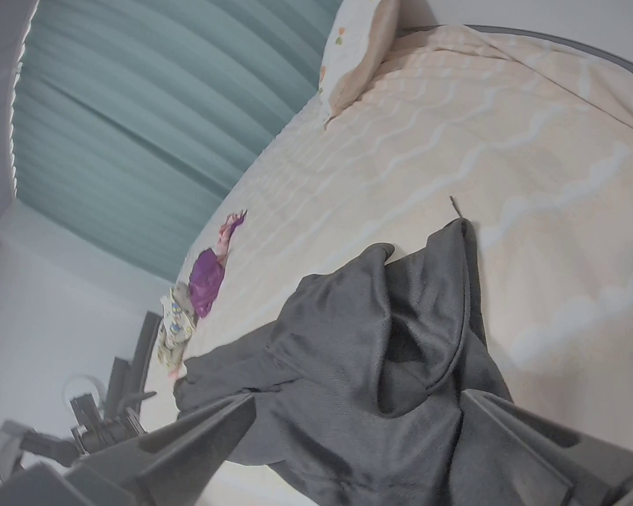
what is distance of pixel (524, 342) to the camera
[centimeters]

8.3 centimeters

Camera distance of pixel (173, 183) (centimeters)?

175.8 centimeters

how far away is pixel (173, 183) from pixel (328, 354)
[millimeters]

2114 millimeters

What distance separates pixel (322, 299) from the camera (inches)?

7.8 inches

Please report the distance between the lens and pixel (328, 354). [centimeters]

15.3 centimeters

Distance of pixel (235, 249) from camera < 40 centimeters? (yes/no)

No

